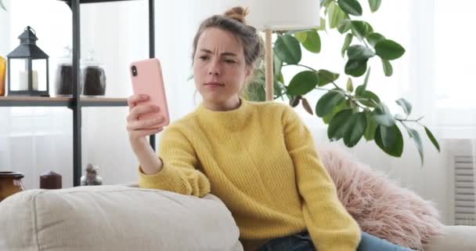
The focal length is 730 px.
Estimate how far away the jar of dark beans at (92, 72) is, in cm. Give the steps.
Edge pixels: (91, 49), (93, 96)
Actual span ≈ 15.4 cm
Apparent span = √((93 - 91)² + (96 - 49)²) = 47 px
Distance from the camera = focal length · actual span / apparent span = 730 · 15.4 / 47 = 239.2 cm
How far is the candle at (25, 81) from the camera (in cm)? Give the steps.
Edge pixels: (25, 70), (25, 90)
Actual span ≈ 5.7 cm
Apparent span = 90 - 70 = 20 px
Distance from the camera = focal length · actual span / apparent span = 730 · 5.7 / 20 = 208.1 cm
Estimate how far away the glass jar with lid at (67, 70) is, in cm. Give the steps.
Edge pixels: (67, 45), (67, 95)
Actual span ≈ 15.6 cm
Apparent span = 95 - 45 = 50 px
Distance from the camera = focal length · actual span / apparent span = 730 · 15.6 / 50 = 227.8 cm
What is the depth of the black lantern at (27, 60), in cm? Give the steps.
Edge pixels: (27, 25), (27, 95)
Actual span ≈ 20.8 cm
Apparent span = 95 - 25 = 70 px
Distance from the camera = focal length · actual span / apparent span = 730 · 20.8 / 70 = 216.9 cm
